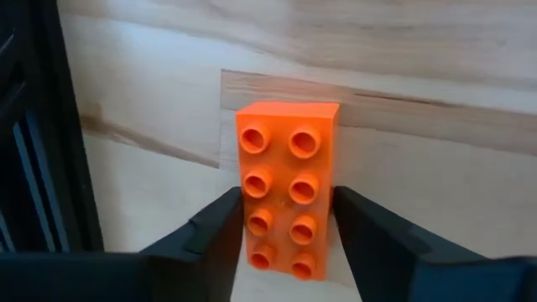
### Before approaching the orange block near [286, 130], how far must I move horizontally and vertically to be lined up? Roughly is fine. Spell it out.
Five millimetres to the left, thirty-three millimetres up.

